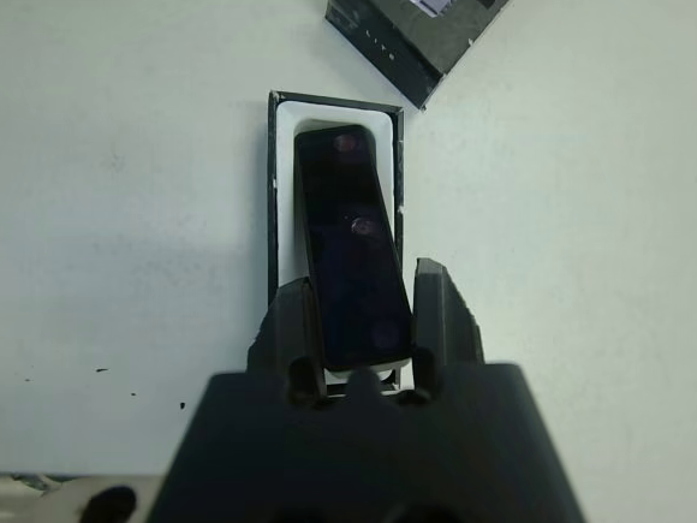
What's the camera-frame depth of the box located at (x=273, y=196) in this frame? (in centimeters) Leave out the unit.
13
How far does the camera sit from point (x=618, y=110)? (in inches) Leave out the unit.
7
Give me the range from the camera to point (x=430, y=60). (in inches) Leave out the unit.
5
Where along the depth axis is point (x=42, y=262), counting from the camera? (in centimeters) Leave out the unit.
14
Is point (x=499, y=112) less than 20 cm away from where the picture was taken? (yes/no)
Yes.
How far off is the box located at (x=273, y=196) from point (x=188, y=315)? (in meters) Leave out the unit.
0.06
